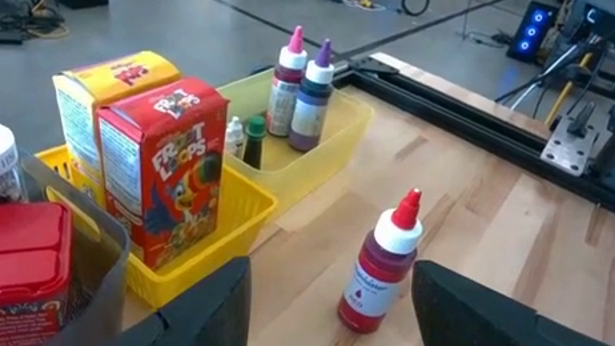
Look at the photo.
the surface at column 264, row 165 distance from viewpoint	0.449 meters
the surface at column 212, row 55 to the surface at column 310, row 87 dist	2.446 meters
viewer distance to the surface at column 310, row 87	0.437 meters
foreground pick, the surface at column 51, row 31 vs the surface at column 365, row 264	The surface at column 365, row 264
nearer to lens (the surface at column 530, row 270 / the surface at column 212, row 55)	The surface at column 530, row 270
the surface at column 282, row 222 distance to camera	0.384 meters
